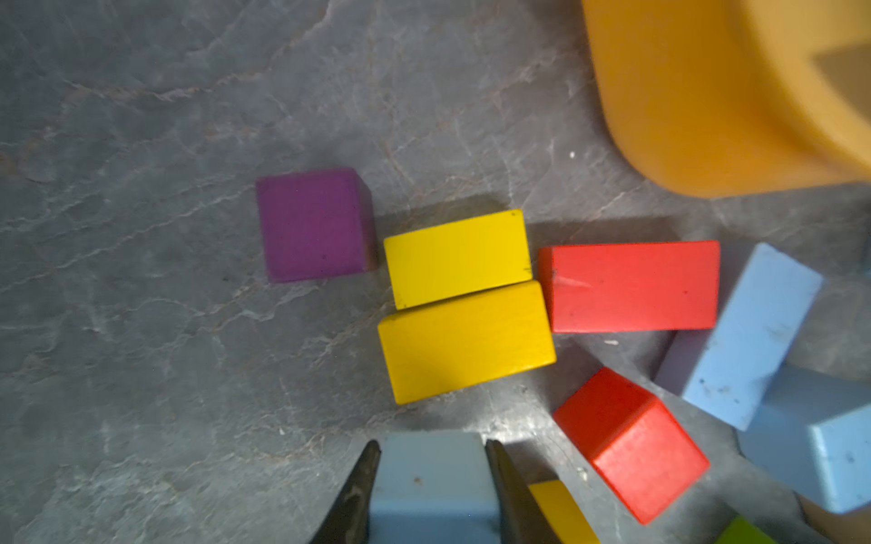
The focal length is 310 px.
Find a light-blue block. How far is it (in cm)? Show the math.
Pixel: (718, 369)
Opposite edges: (698, 407), (778, 251)
Size in the image = √((778 - 698)² + (407 - 251)²) = 175 px
Real size ≈ 5.9 cm
Depth = focal length · real size / size in the image = 310 · 5.9 / 175 = 10.5 cm
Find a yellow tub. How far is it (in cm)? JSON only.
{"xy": [736, 84], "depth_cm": 6.2}
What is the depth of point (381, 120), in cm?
11.6
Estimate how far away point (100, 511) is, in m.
0.120
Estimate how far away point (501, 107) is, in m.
0.117
